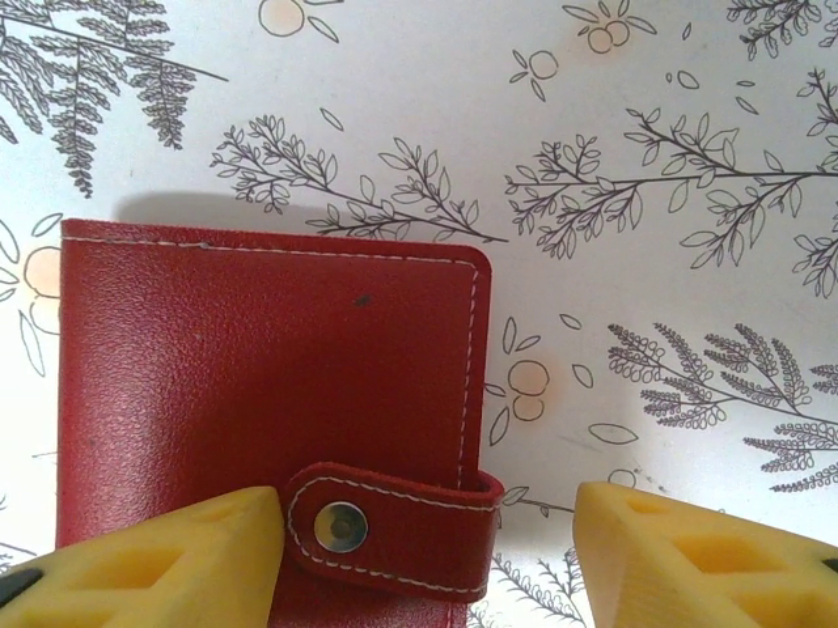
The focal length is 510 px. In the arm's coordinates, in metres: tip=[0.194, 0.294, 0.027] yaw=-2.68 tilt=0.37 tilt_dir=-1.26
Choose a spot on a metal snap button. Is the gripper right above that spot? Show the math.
Metal snap button: at (343, 526)
Spot straight below the gripper: (429, 508)
Gap right in the picture ≈ -0.015 m
Gap up in the picture ≈ 0.001 m
Picture right, in the arm's axes = (cos(yaw), sin(yaw)) = (cos(-2.68), sin(-2.68)) = (-0.895, -0.445)
Picture up, in the arm's axes = (-sin(yaw), cos(yaw)) = (0.445, -0.895)
Move = gap right · picture right + gap up · picture up = -0.015 · (-0.895, -0.445) + 0.001 · (0.445, -0.895) = (0.014, 0.006) m
New position = tip + move = (0.194, 0.294) + (0.014, 0.006) = (0.208, 0.300) m
Distance to move = √(0.014² + 0.006²) = 0.015 m
Lined up (within 0.02 m)? 0.015 < 0.02, so yes
